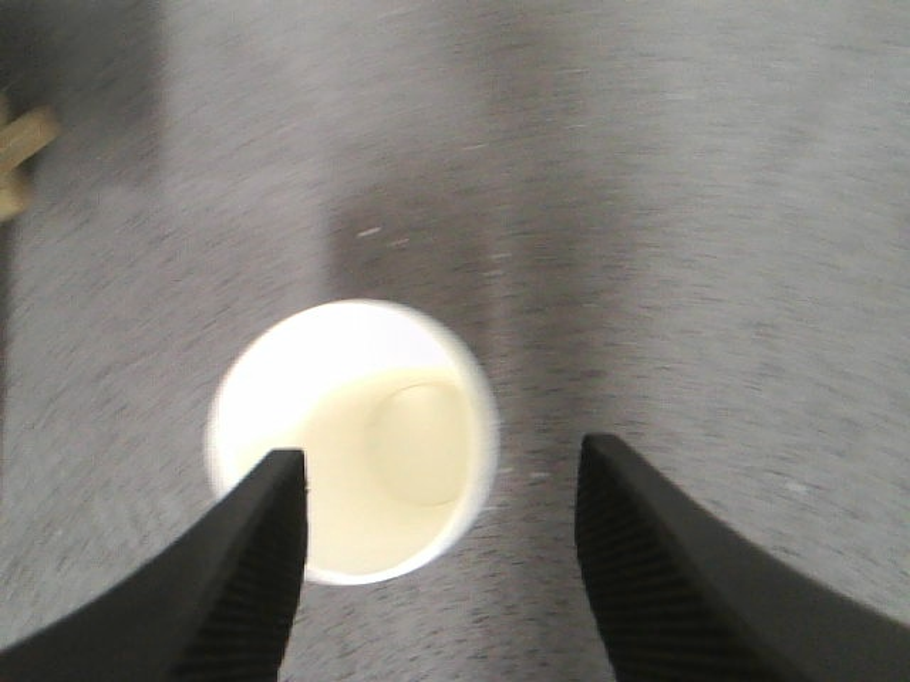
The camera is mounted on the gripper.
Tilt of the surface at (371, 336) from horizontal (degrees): 85°
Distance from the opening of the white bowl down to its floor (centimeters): 12.1 cm
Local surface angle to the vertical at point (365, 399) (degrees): 4°
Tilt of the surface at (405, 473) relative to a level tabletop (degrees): 4°
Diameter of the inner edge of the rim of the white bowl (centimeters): 8.5 cm
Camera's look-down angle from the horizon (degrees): 75°
